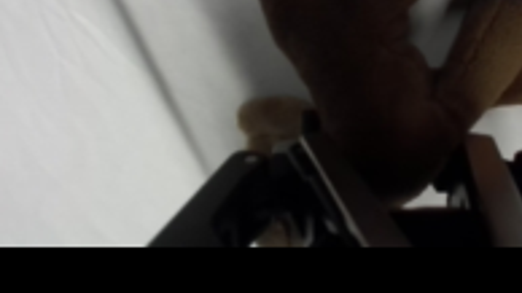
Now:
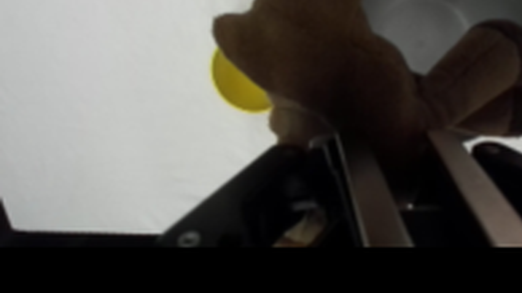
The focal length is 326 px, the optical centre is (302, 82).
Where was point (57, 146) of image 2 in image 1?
out of view
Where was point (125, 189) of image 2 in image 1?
out of view
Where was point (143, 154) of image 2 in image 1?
out of view
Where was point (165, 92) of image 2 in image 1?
out of view
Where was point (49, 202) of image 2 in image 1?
out of view
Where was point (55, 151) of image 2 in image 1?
out of view
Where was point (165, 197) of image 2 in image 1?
out of view
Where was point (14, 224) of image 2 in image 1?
out of view
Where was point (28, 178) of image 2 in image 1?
out of view
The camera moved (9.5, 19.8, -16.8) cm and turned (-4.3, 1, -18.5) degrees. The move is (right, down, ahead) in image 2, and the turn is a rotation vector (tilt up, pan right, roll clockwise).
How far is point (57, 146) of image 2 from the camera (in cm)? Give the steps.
In image 1: out of view, so can't triangulate
Depth by eye ≈ 46.5 cm
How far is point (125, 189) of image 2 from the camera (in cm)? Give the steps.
In image 1: out of view, so can't triangulate
Depth by eye ≈ 47.0 cm
